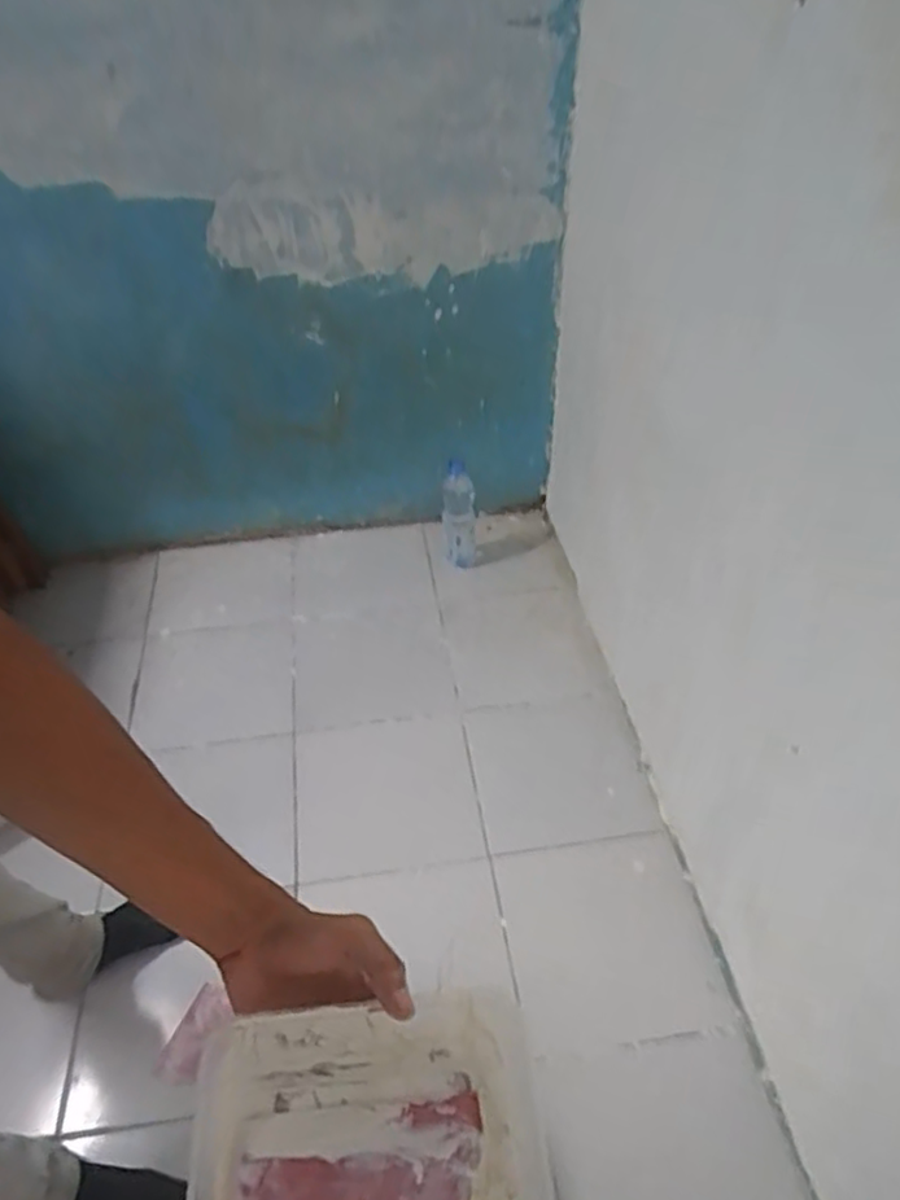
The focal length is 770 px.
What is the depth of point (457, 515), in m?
1.742
